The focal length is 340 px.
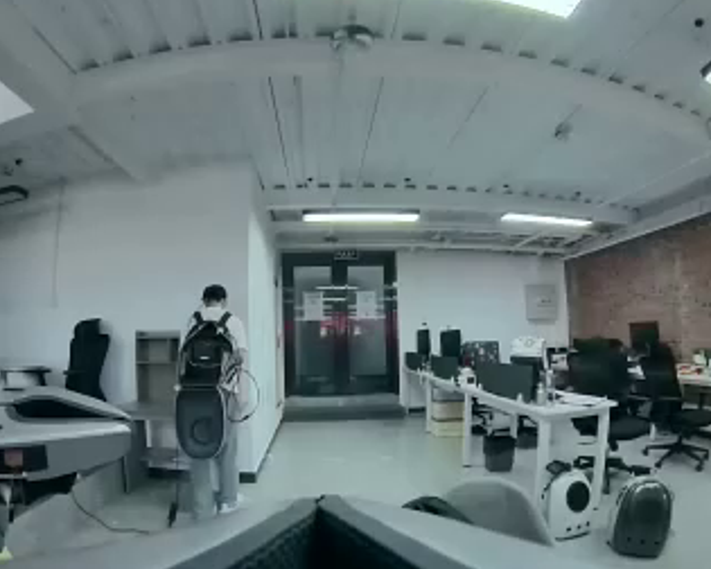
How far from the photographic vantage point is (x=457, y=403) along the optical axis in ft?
12.623

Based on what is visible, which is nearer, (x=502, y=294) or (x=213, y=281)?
(x=213, y=281)

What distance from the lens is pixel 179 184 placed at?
9.082ft

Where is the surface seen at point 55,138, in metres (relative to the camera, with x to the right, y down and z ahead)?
(-2.321, -1.239, 2.043)

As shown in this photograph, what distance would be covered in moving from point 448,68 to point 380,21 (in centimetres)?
44.2

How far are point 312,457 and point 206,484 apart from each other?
5.108 feet

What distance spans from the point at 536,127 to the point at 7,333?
5071 mm

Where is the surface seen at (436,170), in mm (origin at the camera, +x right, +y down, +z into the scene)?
(811, -1139, 3343)

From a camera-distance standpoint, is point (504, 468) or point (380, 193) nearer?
point (504, 468)

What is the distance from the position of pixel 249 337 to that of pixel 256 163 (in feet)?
5.280

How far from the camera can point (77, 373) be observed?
7.063ft

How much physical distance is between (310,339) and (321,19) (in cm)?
368.3

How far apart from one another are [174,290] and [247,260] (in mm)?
657

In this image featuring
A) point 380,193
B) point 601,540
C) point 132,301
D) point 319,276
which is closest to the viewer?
point 601,540

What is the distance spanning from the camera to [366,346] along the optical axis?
4.601m

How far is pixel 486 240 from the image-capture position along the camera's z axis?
4.839 m

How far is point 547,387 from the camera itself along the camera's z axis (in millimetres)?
1896

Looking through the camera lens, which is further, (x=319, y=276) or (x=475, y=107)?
(x=319, y=276)

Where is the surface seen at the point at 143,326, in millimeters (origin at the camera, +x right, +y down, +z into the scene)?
(-1755, 315, 2487)

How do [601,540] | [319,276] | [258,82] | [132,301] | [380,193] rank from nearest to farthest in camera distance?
1. [601,540]
2. [258,82]
3. [132,301]
4. [380,193]
5. [319,276]

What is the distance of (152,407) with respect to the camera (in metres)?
2.188

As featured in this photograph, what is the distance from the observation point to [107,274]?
253.8 cm

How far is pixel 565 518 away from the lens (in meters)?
1.516
